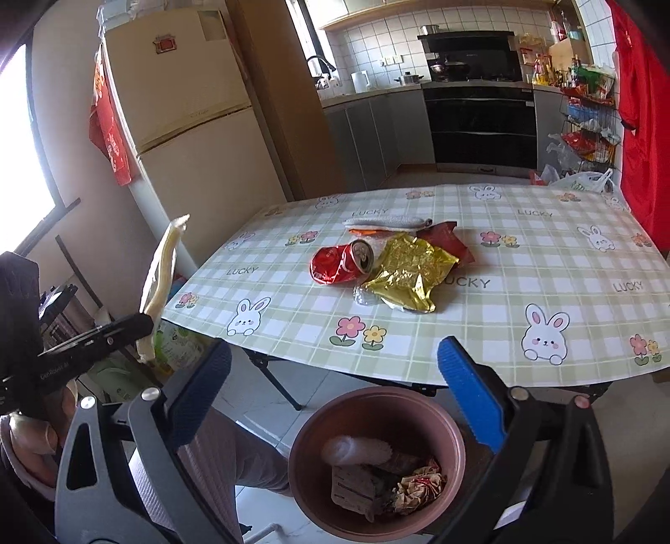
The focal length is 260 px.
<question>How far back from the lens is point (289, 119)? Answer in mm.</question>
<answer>899 millimeters.</answer>
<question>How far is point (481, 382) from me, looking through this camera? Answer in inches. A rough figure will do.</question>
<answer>3 inches.</answer>
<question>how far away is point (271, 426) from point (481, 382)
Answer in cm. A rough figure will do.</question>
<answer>86 centimeters.</answer>
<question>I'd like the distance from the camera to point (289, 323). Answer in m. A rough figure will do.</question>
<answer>0.40 meters.</answer>
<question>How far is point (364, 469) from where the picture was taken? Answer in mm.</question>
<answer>407 millimeters.</answer>
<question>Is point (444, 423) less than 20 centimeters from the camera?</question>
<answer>No.</answer>
